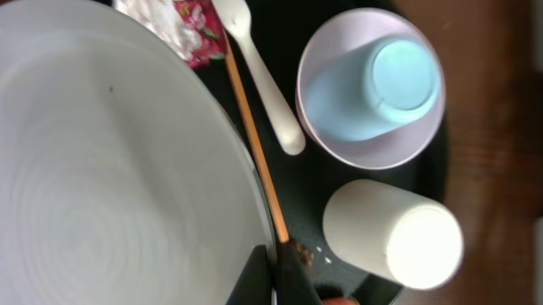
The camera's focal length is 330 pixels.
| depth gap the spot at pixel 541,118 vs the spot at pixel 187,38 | 0.10 m |
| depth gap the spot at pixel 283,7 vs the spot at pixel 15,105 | 0.14 m |
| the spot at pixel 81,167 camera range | 0.13 m |
